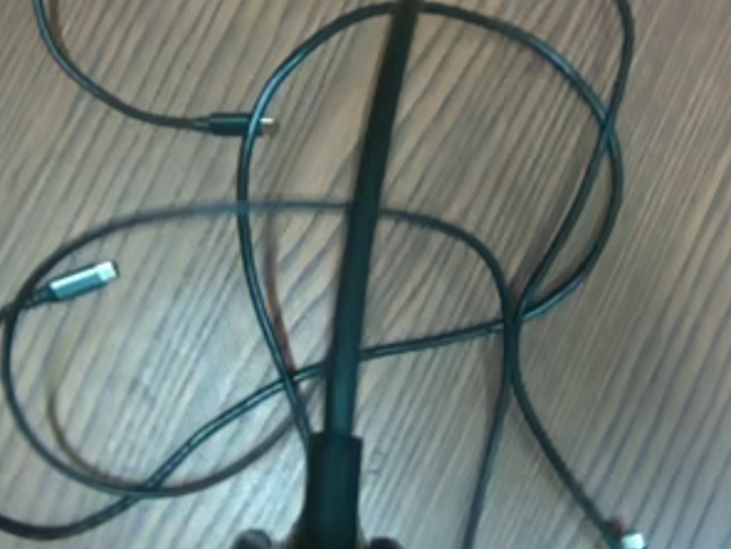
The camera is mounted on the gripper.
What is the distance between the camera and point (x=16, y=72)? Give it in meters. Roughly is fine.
0.37 m
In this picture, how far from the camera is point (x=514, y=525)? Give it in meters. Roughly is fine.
0.35 m
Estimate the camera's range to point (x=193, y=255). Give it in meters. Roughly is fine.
0.36 m
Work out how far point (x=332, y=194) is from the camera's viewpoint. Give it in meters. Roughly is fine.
0.36 m
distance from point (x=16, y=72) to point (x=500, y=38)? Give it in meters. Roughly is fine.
0.23 m
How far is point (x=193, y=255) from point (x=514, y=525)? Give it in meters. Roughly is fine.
0.18 m
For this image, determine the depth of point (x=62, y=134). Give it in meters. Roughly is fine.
0.37 m
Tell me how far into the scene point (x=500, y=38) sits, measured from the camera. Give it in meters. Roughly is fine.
0.37 m
